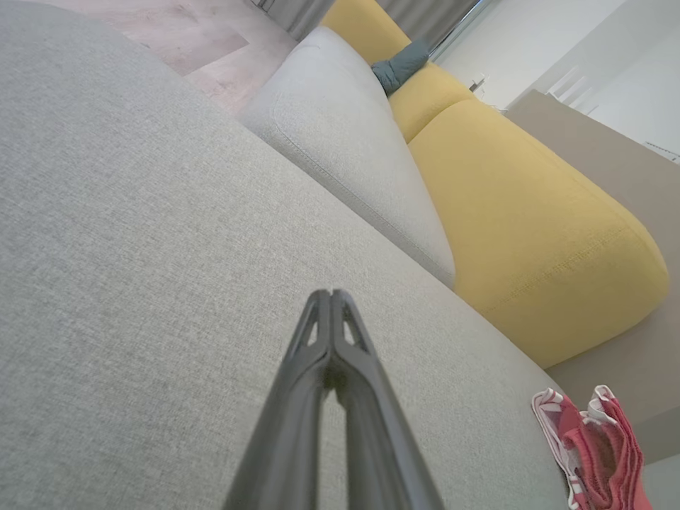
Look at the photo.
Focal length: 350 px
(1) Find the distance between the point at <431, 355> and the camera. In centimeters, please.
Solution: 33.5 cm.
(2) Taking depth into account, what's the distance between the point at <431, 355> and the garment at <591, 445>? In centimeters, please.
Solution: 22.5 cm.
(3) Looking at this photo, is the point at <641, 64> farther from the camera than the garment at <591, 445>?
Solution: Yes.
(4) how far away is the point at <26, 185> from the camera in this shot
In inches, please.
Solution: 6.6 in.
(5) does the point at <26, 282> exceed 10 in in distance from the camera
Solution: No.
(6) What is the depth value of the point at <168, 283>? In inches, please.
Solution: 7.4 in.
